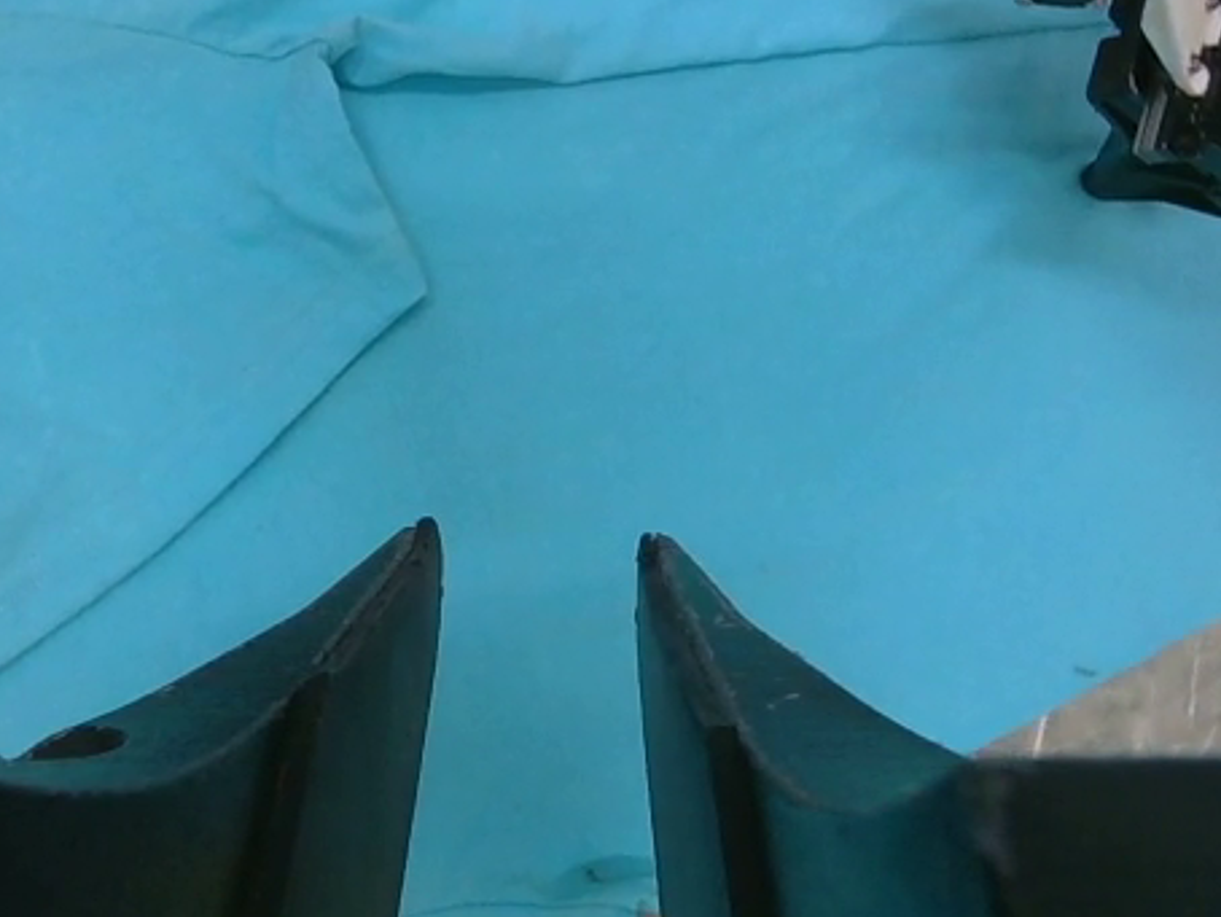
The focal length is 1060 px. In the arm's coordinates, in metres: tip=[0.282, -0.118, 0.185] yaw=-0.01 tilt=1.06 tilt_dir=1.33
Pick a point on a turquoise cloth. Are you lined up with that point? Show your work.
Turquoise cloth: at (100, 168)
Spot straight below the gripper: (336, 562)
Offset right in the picture: about -0.070 m
Offset up in the picture: about 0.107 m
Picture right, in the arm's axes = (cos(yaw), sin(yaw)) = (cos(-0.01), sin(-0.01)) = (1.000, -0.010)
Picture up, in the arm's axes = (-sin(yaw), cos(yaw)) = (0.010, 1.000)
Move = offset right * picture right + offset up * picture up = -0.070 * (1.000, -0.010) + 0.107 * (0.010, 1.000) = (-0.069, 0.108) m
Goal = tip + move = (0.282, -0.118) + (-0.069, 0.108) = (0.213, -0.010) m
Distance to move = sqrt((-0.069)^2 + 0.108^2) = 0.128 m
Lined up (within 0.02 m)? 0.128 >= 0.02, so no
